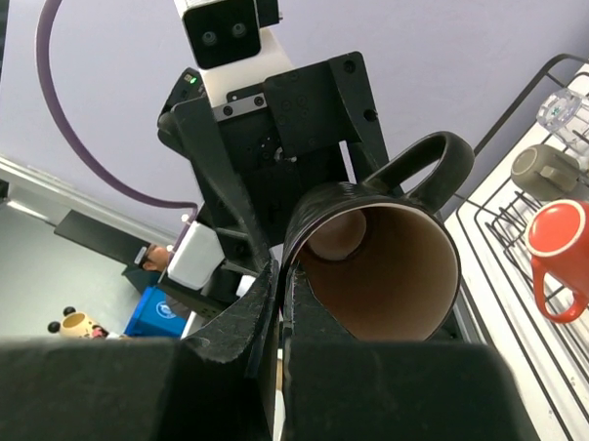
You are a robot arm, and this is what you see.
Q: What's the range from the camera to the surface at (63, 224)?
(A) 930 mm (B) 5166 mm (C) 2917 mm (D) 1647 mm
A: A
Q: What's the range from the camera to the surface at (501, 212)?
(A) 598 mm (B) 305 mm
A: A
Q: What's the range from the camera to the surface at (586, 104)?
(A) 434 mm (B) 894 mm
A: A
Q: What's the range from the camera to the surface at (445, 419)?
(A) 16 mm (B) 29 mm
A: B
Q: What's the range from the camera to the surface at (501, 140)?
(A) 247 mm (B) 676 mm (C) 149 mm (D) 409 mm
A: B
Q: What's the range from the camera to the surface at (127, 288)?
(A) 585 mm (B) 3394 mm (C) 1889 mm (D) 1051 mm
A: B
